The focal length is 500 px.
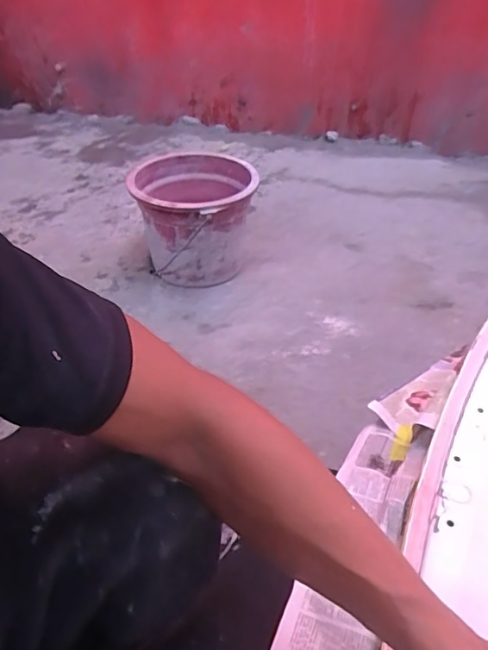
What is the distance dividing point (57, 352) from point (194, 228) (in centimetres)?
80.0

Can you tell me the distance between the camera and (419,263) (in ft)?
4.12

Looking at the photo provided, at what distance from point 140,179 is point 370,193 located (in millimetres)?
749

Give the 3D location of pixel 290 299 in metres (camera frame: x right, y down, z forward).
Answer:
(0.107, -0.058, 1.129)

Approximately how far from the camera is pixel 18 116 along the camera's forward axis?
2222 millimetres

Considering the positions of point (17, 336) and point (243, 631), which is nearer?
point (17, 336)

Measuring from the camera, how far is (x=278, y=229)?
4.478 ft

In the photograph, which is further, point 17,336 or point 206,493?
point 206,493

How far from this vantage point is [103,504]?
35.4 centimetres

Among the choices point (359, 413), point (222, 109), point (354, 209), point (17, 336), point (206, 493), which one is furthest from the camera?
point (222, 109)

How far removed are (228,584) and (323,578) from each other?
211 millimetres

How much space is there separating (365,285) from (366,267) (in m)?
0.09

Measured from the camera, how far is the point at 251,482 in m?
0.31

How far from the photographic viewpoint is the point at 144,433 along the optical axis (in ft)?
0.98

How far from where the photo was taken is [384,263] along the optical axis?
1.27m

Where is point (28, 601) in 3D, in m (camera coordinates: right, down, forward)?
(-0.160, 0.204, 0.367)

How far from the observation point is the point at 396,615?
0.29m

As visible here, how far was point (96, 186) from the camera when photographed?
165.2 cm

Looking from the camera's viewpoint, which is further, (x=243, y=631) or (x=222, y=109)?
(x=222, y=109)

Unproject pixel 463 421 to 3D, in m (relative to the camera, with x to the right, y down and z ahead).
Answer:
(0.240, 0.106, 0.542)

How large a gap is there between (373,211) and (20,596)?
4.385 ft

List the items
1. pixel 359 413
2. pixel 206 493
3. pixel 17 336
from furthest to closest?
pixel 359 413 → pixel 206 493 → pixel 17 336

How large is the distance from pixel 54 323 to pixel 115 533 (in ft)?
0.56
